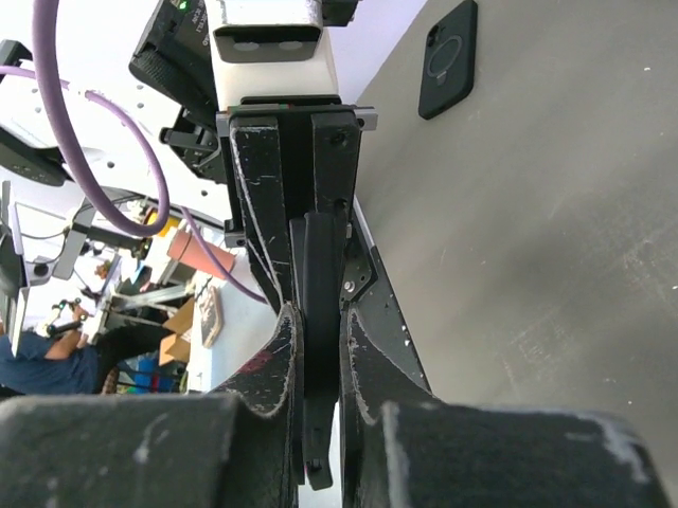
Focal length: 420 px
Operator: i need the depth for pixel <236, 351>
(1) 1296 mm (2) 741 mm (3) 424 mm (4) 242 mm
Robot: (2)
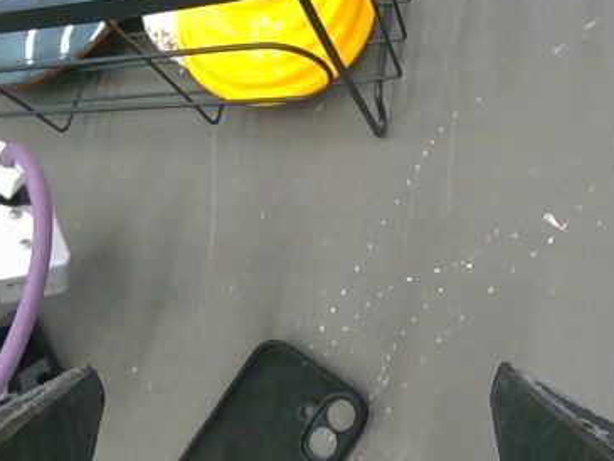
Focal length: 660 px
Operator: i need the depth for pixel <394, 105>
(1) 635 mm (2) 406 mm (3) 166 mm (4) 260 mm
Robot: (2)
